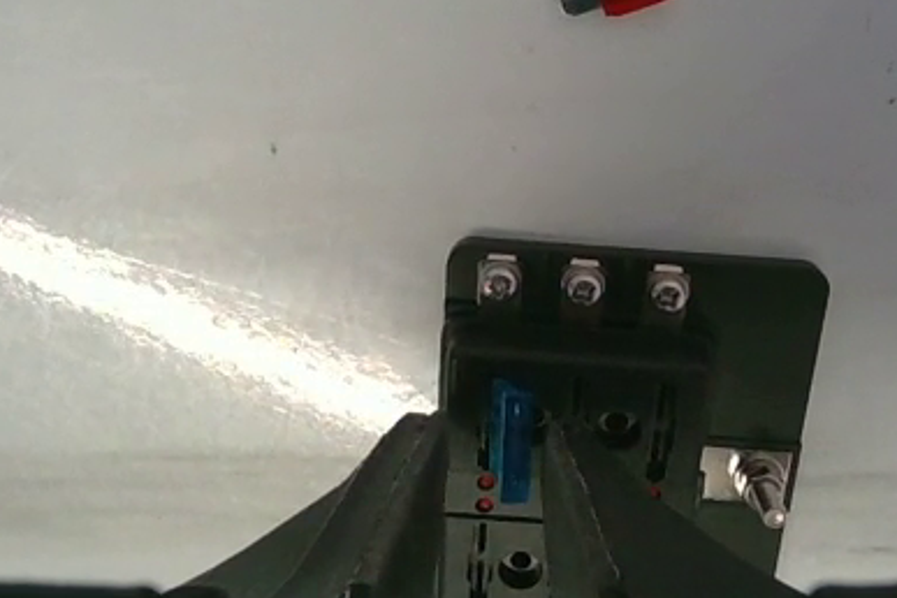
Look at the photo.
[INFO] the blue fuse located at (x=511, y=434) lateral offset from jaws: Right: 0.006m.
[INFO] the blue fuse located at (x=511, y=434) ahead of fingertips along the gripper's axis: 0.006m.
